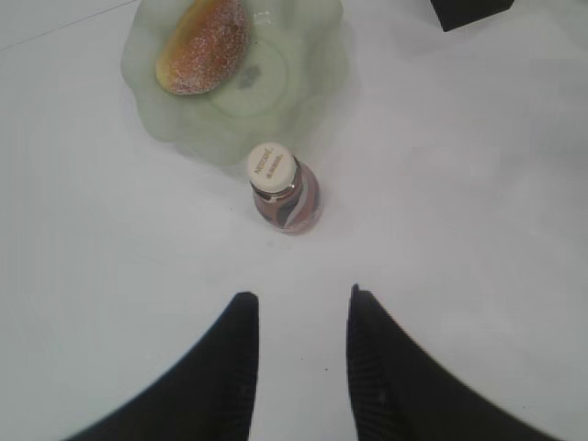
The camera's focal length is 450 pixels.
In this image, how far are the gripper's fingertips from the coffee at (x=286, y=189)?
[A] 0.089 m
[B] 0.191 m
[C] 0.876 m
[D] 0.409 m

[B]

